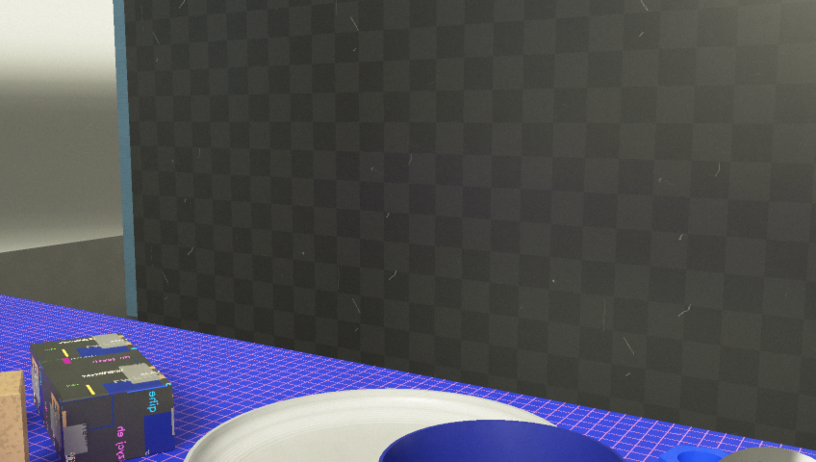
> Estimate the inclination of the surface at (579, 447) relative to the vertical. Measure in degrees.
6
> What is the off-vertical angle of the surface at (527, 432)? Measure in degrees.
6
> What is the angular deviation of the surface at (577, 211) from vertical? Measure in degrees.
0
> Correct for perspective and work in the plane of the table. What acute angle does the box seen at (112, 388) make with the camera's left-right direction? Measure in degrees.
59
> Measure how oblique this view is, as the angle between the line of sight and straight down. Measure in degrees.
82
